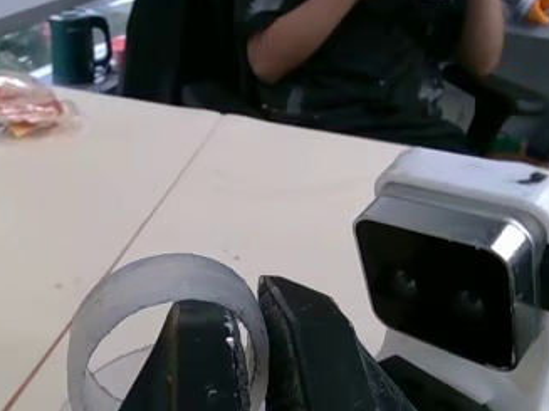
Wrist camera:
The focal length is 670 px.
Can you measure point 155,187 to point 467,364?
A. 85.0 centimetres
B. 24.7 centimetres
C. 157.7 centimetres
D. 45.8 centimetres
D

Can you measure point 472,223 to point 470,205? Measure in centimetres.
0.6 centimetres

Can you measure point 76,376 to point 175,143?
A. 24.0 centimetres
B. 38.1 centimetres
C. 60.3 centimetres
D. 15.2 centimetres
C

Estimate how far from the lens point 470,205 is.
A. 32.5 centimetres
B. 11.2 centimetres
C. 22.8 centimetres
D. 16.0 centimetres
D

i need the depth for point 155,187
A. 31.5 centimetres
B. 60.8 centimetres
B

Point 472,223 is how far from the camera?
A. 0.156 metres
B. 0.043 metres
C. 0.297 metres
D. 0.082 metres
A

